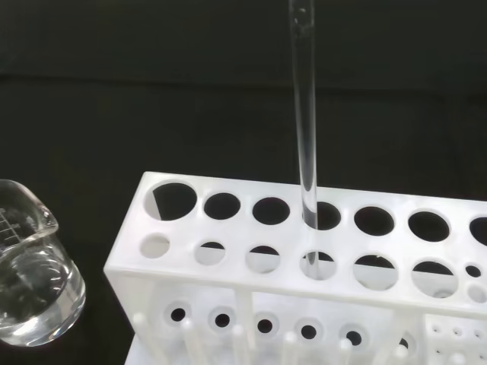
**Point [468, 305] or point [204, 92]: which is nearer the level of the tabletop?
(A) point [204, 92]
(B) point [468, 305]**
A

